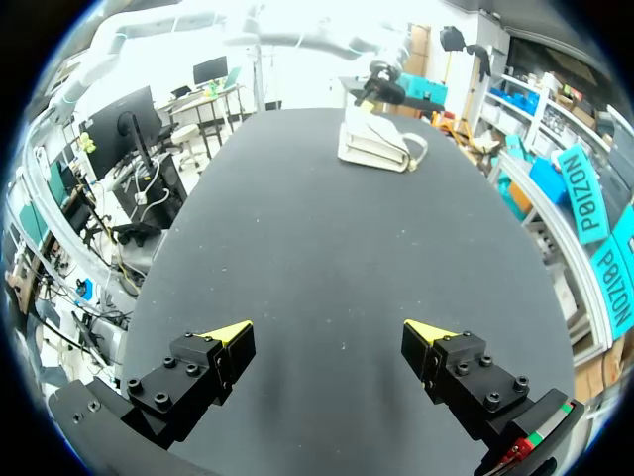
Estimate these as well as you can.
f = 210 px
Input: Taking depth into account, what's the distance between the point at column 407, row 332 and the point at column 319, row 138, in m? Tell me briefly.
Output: roughly 0.489m
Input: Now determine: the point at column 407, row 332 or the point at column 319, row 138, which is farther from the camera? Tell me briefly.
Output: The point at column 319, row 138, by depth.
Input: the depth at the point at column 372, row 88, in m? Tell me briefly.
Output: Its depth is about 0.429m.
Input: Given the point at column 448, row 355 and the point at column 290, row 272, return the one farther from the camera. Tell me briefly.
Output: The point at column 290, row 272 sits farther back.
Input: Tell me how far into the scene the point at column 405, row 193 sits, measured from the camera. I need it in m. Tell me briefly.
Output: Roughly 0.340m.
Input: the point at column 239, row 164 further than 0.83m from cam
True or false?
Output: false
